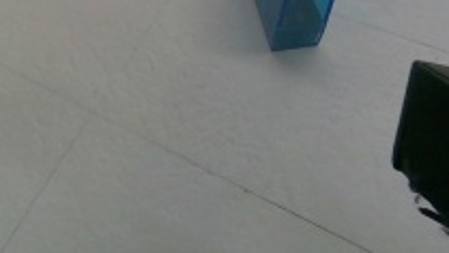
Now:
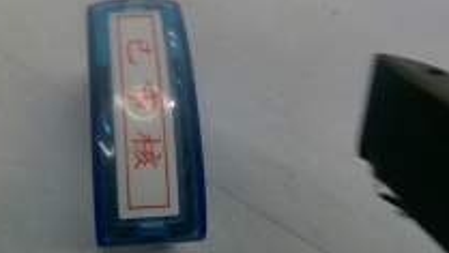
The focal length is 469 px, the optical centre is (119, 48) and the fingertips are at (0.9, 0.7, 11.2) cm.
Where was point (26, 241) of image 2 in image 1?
[223, 53]
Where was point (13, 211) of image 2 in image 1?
[212, 39]
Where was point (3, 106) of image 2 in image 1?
out of view
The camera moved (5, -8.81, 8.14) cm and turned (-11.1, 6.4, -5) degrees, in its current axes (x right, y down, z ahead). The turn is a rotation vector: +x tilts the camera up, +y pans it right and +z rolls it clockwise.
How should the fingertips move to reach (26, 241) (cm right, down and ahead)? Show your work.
Same point in image 1: (223, 53)
Lens distortion: small
Corrected for the turn = (223, 53) rotated by (11.1, -6.4, 5) degrees = (173, -31)
Disparity in y = -31 − 241 = -272 px
Pixels from centre = -31 − 48 = -79 px
Depth = (focal length × move down − pixels from centre × move ahead) / disparity = (469 × (-8.81) − (-79) × 8.14) / (-272) = (-4131.89 − (-643.06)) / (-272) = -3488.83 / (-272) = 12.8 cm
Right of the camera = (x − centre x) × depth / focal length = (26 − 119) × 12.8 / 469 = -2.5 cm
Down from the camera = (y − centre y) × depth / focal length = (241 − 48) × 12.8 / 469 = 5.3 cm
Offset = (right, down, depth) − fingertips = (-2.5, 5.3, 12.8) − (0.9, 0.7, 11.2) = (-3.4, 4.6, 1.6) cm
Between the fingers? no
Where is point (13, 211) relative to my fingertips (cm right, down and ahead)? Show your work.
Same point in image 1: (212, 39)
Lens distortion: small
Corrected for the turn = (212, 39) rotated by (11.1, -6.4, 5) degrees = (164, -46)
Disparity in y = -46 − 211 = -257 px
Pixels from centre = -46 − 48 = -94 px
Depth = (focal length × move down − pixels from centre × move ahead) / disparity = (469 × (-8.81) − (-94) × 8.14) / (-257) = (-4131.89 − (-765.16)) / (-257) = -3366.73 / (-257) = 13.1 cm
Right of the camera = (x − centre x) × depth / focal length = (13 − 119) × 13.1 / 469 = -3.0 cm
Down from the camera = (y − centre y) × depth / focal length = (211 − 48) × 13.1 / 469 = 4.6 cm
Offset = (right, down, depth) − fingertips = (-3.0, 4.6, 13.1) − (0.9, 0.7, 11.2) = (-3.9, 3.9, 1.9) cm
Between the fingers? no
